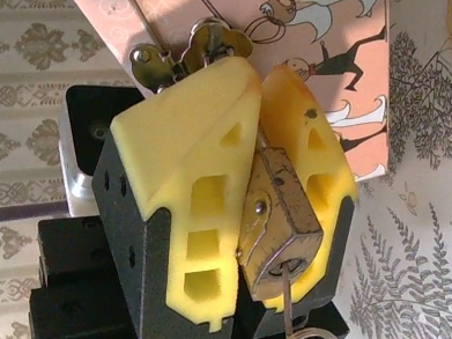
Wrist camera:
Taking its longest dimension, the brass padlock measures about 3.4 centimetres.
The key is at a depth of 11.4 centimetres.
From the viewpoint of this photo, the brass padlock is 9.7 centimetres away.
